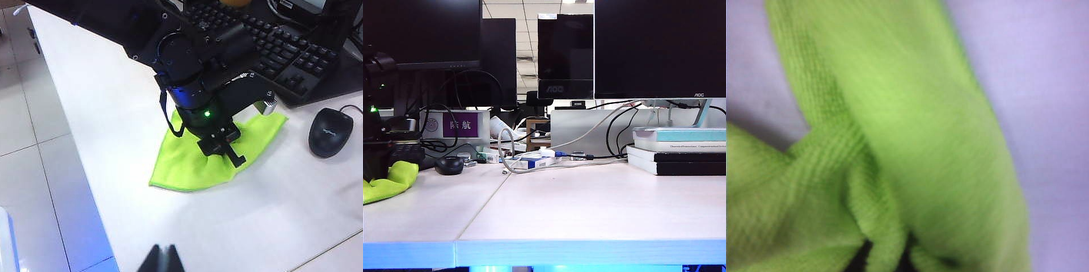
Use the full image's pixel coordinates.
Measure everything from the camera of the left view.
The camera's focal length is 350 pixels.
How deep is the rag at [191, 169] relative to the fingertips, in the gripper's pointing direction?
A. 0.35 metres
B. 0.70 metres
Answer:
A
